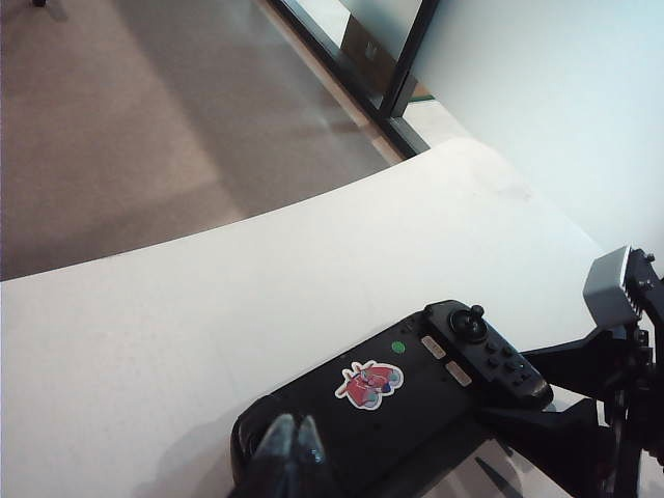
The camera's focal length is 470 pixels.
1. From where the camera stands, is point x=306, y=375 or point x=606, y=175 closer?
point x=306, y=375
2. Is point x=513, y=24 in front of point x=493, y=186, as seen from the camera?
Nope
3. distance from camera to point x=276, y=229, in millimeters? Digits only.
414
